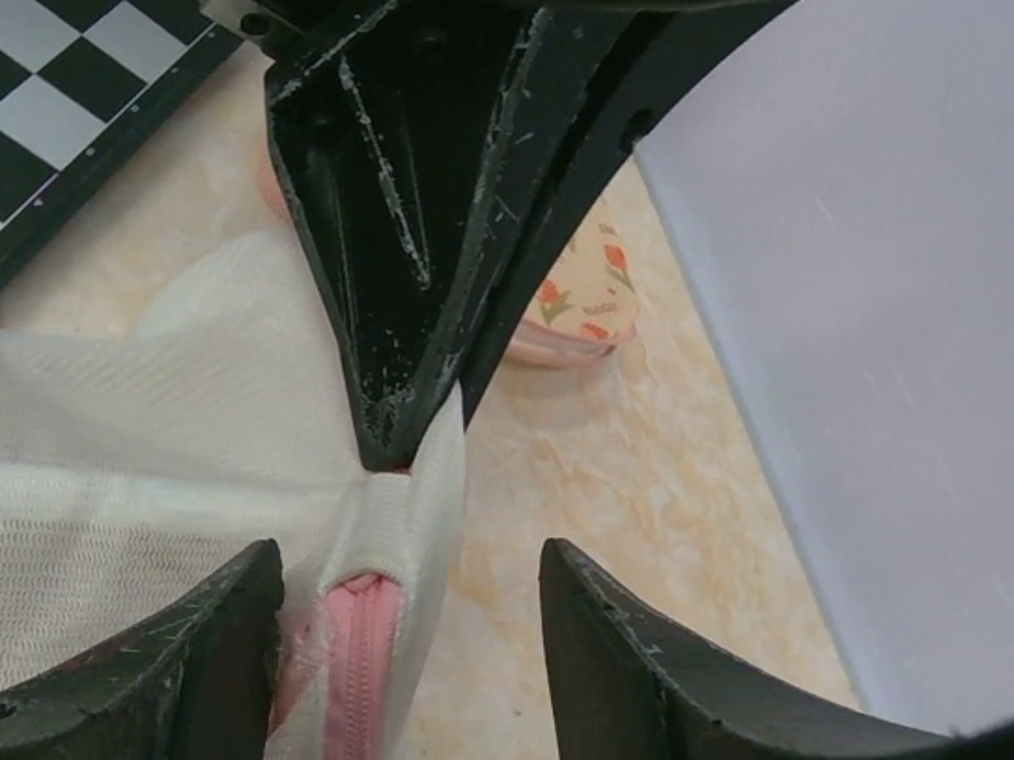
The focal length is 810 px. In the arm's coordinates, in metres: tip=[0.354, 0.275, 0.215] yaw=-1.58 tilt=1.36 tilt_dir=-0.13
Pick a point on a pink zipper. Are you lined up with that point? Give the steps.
Pink zipper: pixel (365, 598)
Going straight down, the gripper lands at: (412, 565)
Offset right in the image ≈ -0.013 m
Offset up in the image ≈ -0.010 m
Image right, in the arm's axes = (cos(yaw), sin(yaw)) = (cos(-1.58), sin(-1.58)) = (-0.009, -1.000)
Image up, in the arm's axes = (-sin(yaw), cos(yaw)) = (1.000, -0.009)
Move = offset right × image right + offset up × image up = -0.013 × (-0.009, -1.000) + (-0.010) × (1.000, -0.009) = (-0.010, 0.013) m
Goal = tip + move = (0.354, 0.275) + (-0.010, 0.013) = (0.344, 0.288) m
Distance to move = √((-0.010)² + 0.013²) = 0.016 m
Lined up (within 0.02 m)? 0.016 < 0.02, so yes
